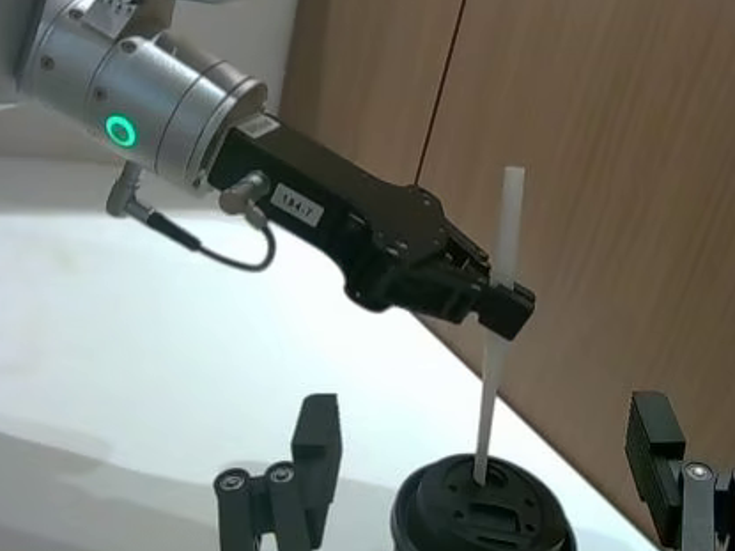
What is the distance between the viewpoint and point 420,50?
72.8cm

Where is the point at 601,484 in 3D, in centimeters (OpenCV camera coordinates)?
(18.3, 16.4, 53.4)

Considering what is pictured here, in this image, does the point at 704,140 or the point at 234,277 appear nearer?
the point at 704,140

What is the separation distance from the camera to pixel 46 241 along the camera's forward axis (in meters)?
0.700

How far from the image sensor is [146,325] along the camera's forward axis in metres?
0.607

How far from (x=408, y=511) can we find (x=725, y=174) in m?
0.299

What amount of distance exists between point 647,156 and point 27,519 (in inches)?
17.92

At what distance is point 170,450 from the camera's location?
478 millimetres

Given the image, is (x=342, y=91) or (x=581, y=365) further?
(x=342, y=91)

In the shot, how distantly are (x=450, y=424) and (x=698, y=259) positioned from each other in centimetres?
24.0

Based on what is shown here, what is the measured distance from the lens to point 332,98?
89.0 cm

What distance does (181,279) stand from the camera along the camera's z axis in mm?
697

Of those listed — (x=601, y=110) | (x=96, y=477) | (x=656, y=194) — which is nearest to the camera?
(x=96, y=477)

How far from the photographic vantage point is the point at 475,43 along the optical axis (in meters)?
0.652

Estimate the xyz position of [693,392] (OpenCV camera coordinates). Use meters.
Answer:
(0.223, 0.081, 0.460)

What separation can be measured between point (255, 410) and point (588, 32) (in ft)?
1.281

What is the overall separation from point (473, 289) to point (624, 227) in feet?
0.768

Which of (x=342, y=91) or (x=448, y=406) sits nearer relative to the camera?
(x=448, y=406)

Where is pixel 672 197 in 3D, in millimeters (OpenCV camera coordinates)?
(214, -55, 472)

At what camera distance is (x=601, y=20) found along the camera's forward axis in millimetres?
524

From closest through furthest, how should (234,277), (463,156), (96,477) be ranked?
(96,477) → (463,156) → (234,277)

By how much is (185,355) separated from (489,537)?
344 millimetres

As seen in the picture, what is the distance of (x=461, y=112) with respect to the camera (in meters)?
0.672
